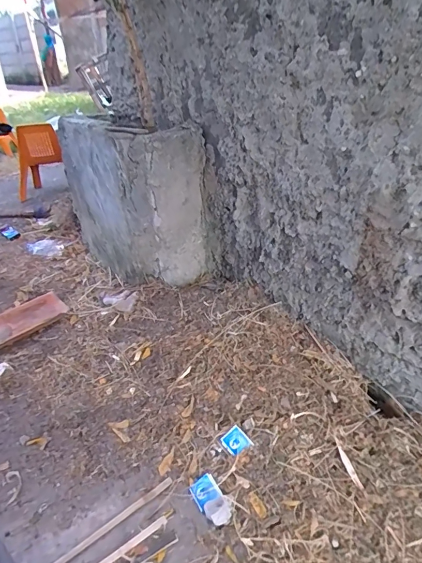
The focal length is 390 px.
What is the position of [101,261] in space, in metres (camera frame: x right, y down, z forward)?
(-0.500, -0.093, 1.766)

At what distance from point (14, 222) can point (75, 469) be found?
5.183ft

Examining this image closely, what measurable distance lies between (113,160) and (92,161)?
0.470 ft

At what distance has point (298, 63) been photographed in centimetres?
93.3

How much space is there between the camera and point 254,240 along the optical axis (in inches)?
50.38

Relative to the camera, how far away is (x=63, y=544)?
2.696ft

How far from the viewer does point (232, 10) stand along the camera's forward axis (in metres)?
1.040

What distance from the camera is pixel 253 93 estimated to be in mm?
1074

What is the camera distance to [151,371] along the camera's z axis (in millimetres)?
1192

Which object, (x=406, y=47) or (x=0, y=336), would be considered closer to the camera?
(x=406, y=47)

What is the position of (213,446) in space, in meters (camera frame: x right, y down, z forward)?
(0.006, 0.416, 0.976)

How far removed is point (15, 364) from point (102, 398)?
0.380m

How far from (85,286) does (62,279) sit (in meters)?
0.157

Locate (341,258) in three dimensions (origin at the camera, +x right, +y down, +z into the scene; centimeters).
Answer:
(35.1, -6.1, 104.6)

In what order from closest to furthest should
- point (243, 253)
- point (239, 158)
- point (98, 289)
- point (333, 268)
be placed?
point (333, 268), point (239, 158), point (243, 253), point (98, 289)

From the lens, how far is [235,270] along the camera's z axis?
1.427 m

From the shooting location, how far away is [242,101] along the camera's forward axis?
3.661 ft

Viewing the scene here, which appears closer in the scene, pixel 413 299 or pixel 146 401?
pixel 413 299

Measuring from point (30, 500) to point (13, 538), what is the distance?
0.279ft

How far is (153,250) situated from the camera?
1.403 meters

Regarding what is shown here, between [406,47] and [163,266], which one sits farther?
[163,266]

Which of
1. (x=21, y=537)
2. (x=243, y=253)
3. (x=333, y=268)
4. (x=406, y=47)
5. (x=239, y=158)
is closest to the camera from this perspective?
(x=406, y=47)

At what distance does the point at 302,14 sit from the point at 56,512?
4.144ft
